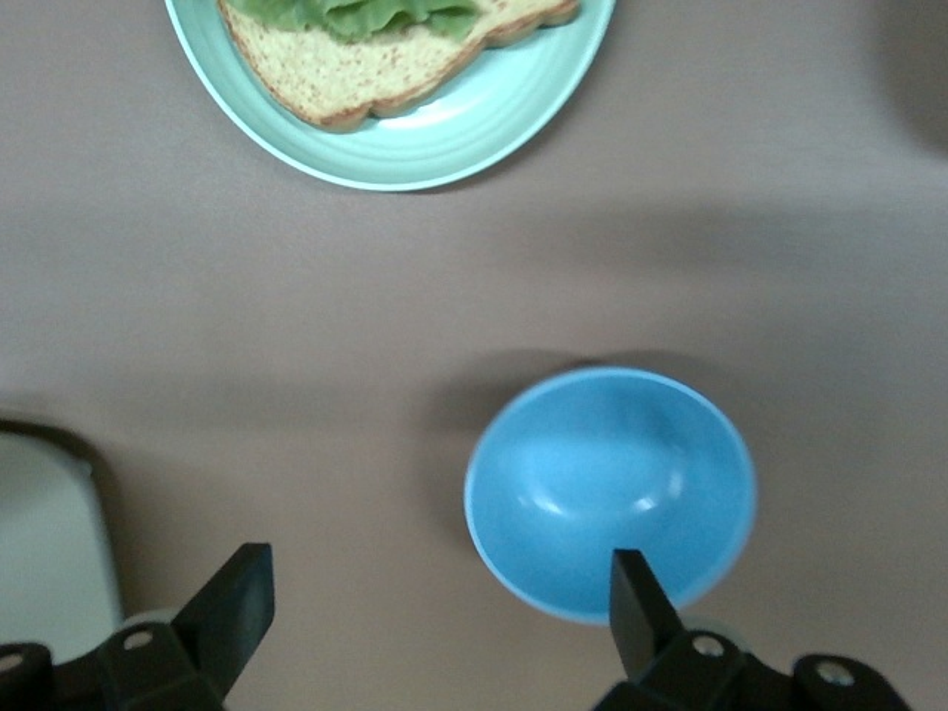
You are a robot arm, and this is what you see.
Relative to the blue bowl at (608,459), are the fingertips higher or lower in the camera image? lower
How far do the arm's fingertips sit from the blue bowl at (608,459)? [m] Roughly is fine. 0.18 m
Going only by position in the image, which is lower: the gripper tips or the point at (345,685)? the point at (345,685)
